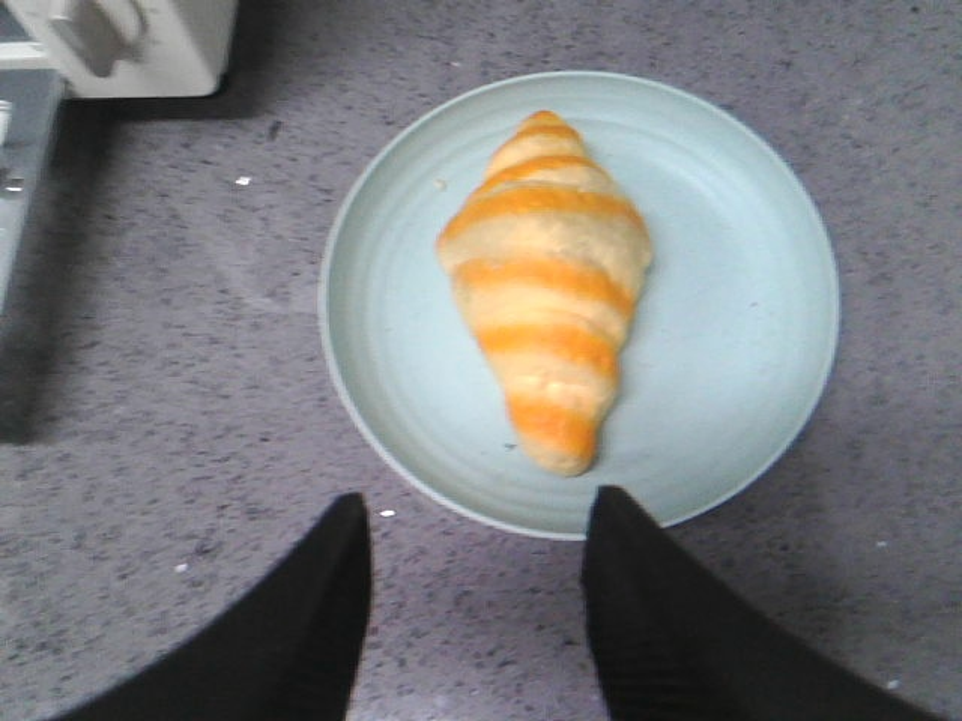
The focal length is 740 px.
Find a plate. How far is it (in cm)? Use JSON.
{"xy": [729, 352], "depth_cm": 29.6}
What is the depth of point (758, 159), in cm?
30.4
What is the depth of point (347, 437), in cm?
29.5
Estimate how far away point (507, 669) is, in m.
0.263
